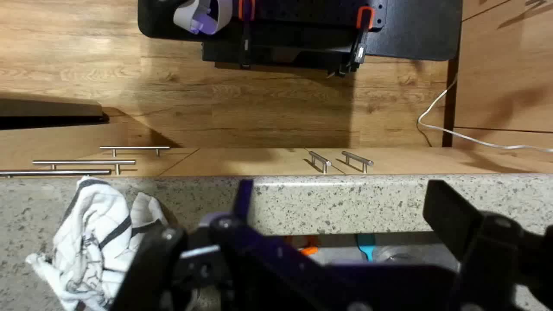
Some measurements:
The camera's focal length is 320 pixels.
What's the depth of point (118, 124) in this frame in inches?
51.7 inches.
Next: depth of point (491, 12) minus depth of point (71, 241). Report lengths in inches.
27.8 inches.
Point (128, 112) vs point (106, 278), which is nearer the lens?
Point (106, 278).
